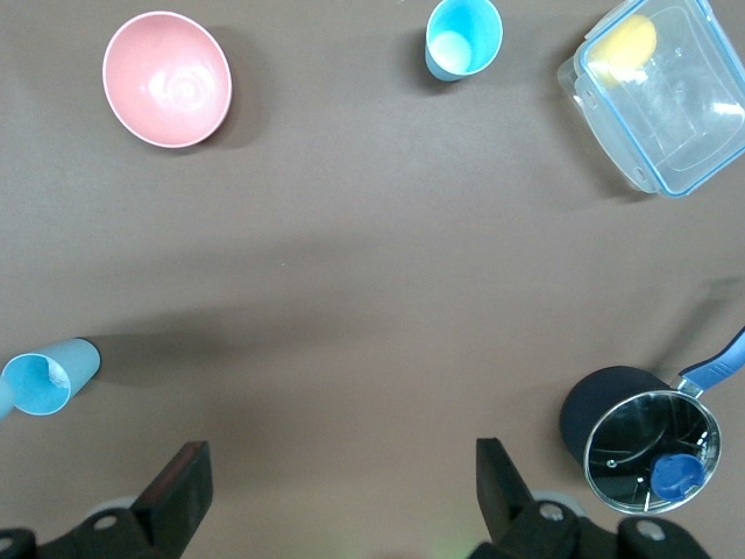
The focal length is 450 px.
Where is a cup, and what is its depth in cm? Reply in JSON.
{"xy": [463, 28], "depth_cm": 50.5}
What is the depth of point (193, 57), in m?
0.50
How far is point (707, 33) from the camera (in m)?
0.48
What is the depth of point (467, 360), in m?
0.61
